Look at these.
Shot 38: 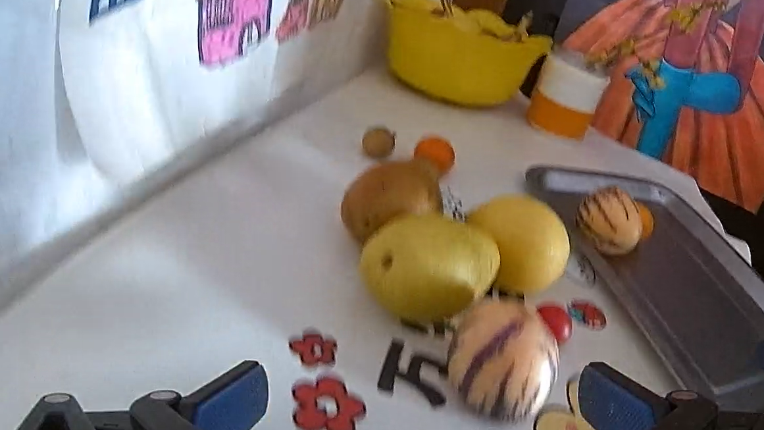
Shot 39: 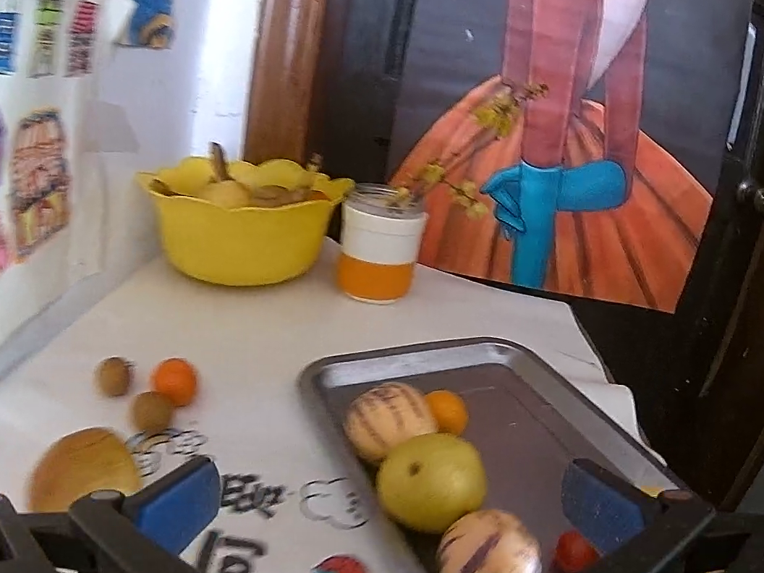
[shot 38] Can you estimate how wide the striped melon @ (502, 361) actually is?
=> 0.047 metres
